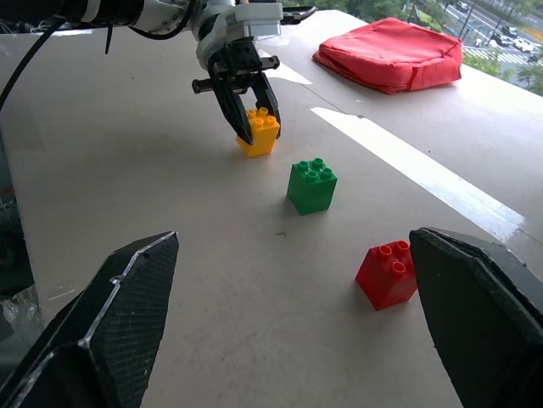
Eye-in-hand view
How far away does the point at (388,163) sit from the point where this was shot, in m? roughly 0.381 m
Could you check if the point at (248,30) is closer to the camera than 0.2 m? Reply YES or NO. NO
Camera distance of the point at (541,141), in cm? roughly 45.5 cm
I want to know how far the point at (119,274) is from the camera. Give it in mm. roughly 71 mm
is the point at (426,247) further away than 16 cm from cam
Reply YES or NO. NO
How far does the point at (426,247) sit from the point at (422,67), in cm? roughly 52.0 cm
